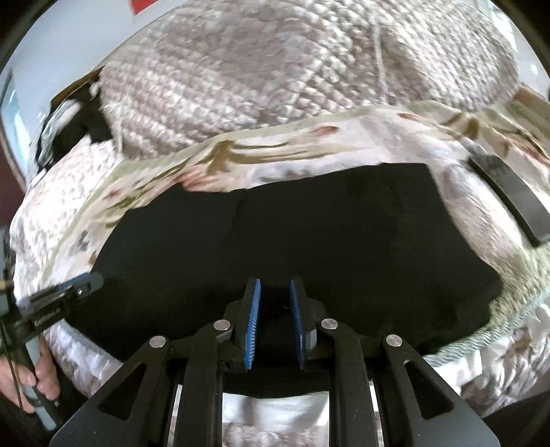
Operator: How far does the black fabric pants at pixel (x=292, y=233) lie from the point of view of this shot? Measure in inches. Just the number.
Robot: 6
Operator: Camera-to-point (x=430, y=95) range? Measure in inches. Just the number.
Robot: 14
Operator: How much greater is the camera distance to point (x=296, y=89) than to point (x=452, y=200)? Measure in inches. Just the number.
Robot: 10
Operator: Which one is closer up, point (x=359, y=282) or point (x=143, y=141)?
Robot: point (x=359, y=282)
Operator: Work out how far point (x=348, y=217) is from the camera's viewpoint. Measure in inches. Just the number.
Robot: 6
